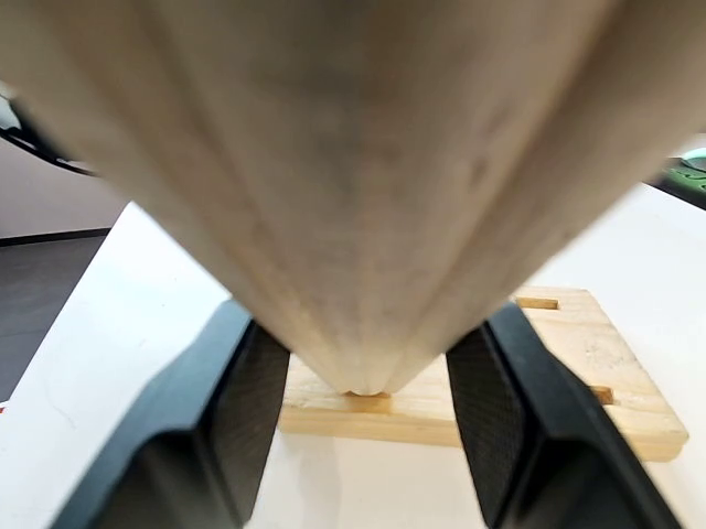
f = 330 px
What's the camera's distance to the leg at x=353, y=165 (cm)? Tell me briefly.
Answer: Around 4.3 cm.
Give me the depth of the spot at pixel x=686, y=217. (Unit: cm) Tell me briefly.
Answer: I'd estimate 45.4 cm.
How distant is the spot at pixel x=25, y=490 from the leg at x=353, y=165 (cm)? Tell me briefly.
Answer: It comes to 24.8 cm.
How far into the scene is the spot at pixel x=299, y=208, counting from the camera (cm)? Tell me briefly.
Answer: About 4.8 cm from the camera.
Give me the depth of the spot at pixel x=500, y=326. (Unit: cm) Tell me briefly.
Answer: About 6.9 cm.
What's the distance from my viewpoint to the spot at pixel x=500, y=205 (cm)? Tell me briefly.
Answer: Roughly 4.9 cm from the viewpoint.
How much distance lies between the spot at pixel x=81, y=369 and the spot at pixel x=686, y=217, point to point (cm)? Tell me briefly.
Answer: They're about 69.2 cm apart.
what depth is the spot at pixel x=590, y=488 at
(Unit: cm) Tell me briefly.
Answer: That's 5.1 cm.
